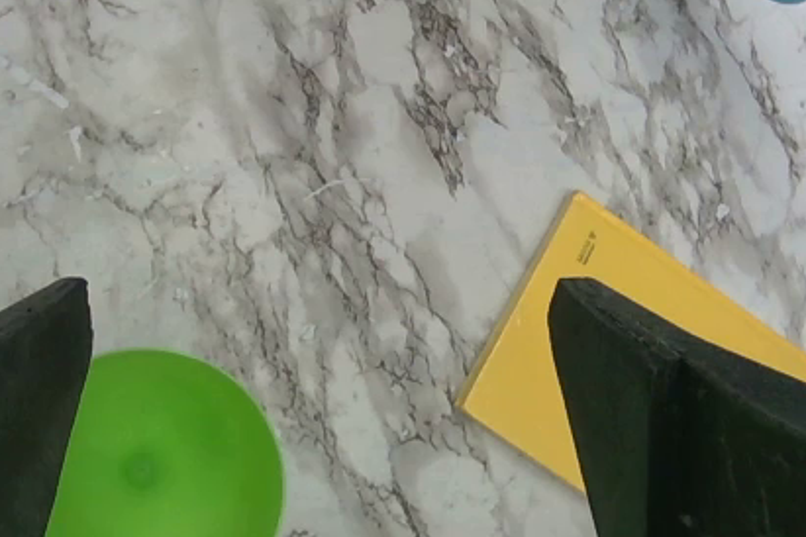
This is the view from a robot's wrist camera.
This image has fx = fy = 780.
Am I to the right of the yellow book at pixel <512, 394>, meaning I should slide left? no
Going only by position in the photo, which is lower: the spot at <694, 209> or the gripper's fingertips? the gripper's fingertips
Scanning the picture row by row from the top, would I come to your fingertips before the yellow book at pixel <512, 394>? yes
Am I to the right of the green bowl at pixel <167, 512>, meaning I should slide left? yes
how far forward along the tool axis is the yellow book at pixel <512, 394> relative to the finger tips approx. 9.9cm
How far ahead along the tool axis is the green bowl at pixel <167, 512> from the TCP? approx. 1.5cm
